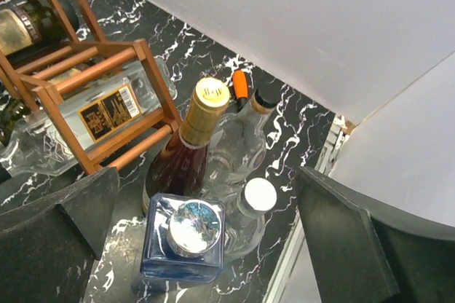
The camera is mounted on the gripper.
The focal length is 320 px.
Question: narrower than 2 cm, the cap at (195, 224)? Reply YES or NO.
Answer: NO

Question: Which sits in front relative to the camera, the cap at (195, 224) or the bottle at (176, 171)?
Answer: The cap

Question: How long would a straight line from the bottle at (176, 171) to the cap at (195, 224) be?
Answer: 12.8 cm

